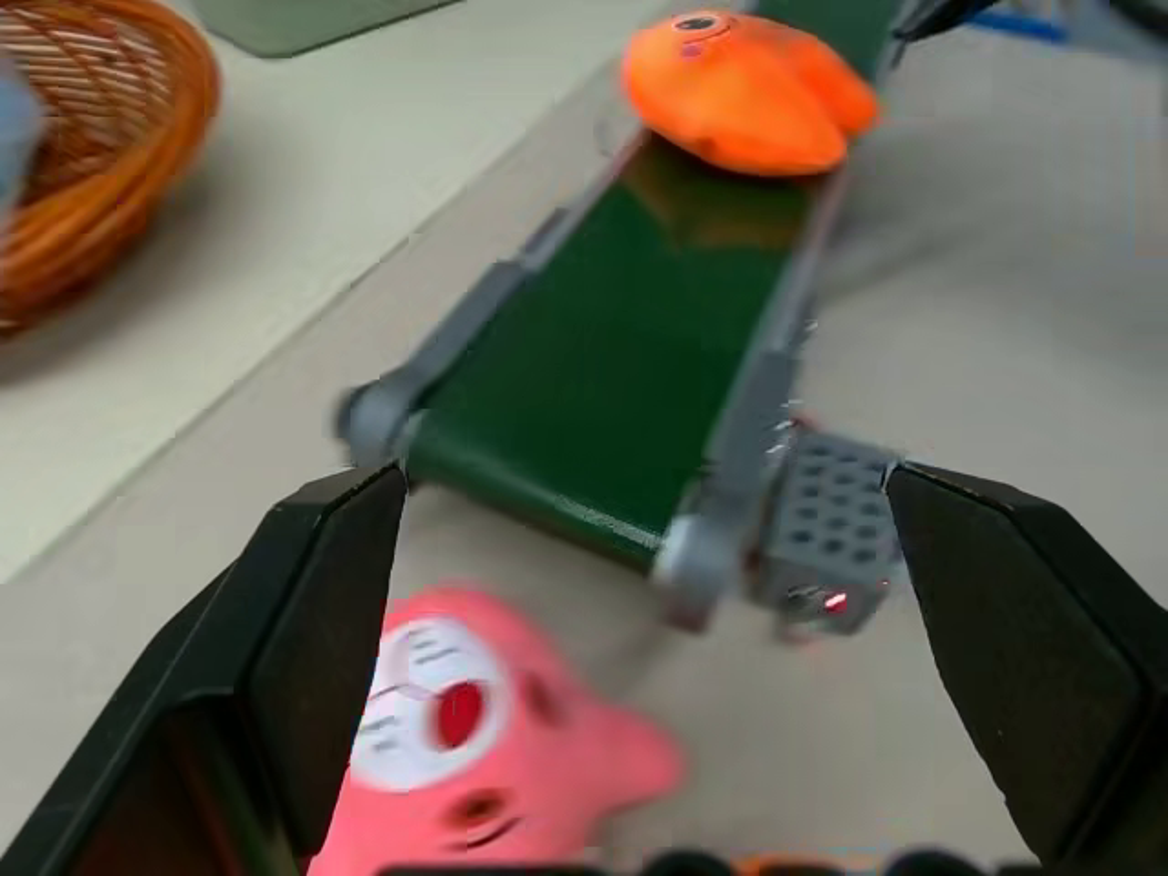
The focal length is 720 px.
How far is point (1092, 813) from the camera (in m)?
0.063
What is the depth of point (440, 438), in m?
0.206
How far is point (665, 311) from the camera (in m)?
0.242
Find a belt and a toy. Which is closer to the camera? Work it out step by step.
Belt: pixel (628, 356), depth ≈ 22.8 cm
Toy: pixel (740, 92), depth ≈ 28.6 cm
Comparison: 22.8 < 28.6
Answer: belt
